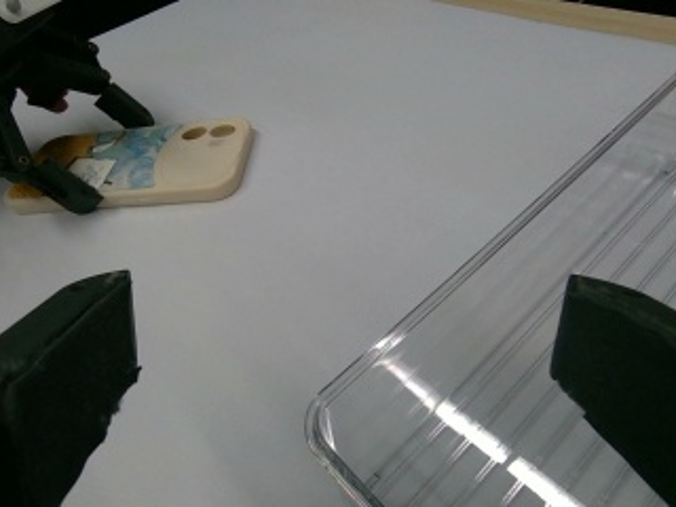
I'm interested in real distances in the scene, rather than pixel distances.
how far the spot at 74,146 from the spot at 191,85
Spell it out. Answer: Twelve centimetres.
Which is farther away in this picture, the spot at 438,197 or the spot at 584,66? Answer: The spot at 584,66.
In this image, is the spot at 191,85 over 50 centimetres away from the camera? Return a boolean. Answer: False
